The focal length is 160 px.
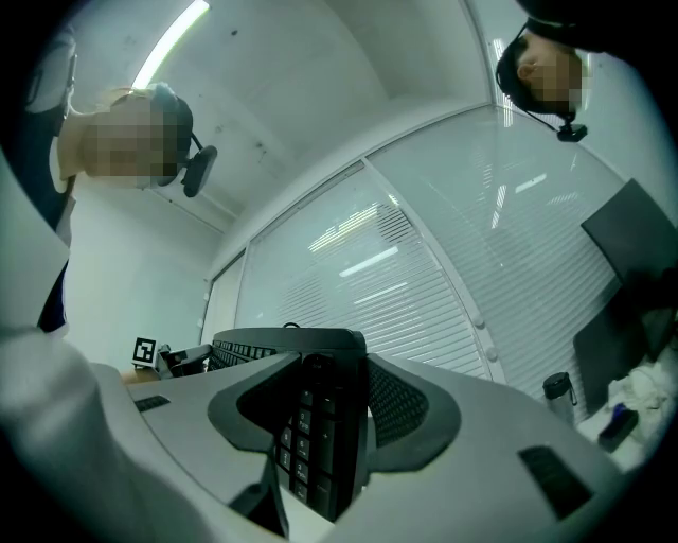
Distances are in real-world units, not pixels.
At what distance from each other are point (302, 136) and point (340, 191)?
1465 millimetres

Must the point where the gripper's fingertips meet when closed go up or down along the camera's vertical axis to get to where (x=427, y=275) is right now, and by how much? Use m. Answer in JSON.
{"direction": "up", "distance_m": 0.050}

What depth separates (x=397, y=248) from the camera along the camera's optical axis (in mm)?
597

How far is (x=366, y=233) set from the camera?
721mm

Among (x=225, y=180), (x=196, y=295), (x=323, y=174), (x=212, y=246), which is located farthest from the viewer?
(x=212, y=246)

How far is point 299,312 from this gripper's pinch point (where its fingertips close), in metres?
0.668

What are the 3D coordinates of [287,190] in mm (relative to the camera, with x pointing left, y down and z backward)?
(488, -830, -1447)

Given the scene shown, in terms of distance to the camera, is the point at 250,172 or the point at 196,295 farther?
the point at 250,172

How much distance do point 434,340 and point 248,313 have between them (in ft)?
3.423

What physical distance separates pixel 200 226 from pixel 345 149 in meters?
2.416

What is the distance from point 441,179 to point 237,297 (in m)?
1.466

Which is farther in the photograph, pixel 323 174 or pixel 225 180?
pixel 225 180

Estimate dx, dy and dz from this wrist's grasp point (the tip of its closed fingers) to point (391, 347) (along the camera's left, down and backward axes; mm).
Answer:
(-177, 175, -355)

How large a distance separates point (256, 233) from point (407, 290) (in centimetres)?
137.4

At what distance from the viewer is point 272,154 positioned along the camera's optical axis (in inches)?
69.98

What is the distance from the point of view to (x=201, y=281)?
1686mm

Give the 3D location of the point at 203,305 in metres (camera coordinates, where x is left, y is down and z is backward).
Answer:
(1.586, 0.378, -1.577)

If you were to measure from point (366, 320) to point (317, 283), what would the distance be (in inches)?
12.27

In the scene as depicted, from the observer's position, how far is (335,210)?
0.944 meters

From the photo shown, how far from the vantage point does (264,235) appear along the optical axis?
1380 millimetres

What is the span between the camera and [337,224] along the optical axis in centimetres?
87.2

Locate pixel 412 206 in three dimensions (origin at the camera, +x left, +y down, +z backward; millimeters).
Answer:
(-326, -293, -625)

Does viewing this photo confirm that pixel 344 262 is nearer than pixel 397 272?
No

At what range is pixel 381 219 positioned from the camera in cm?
70.6

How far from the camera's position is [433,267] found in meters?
0.488

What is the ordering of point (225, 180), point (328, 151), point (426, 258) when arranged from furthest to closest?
point (225, 180) > point (328, 151) > point (426, 258)

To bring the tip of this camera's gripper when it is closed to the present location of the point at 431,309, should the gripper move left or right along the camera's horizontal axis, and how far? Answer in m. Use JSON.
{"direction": "right", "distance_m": 0.295}
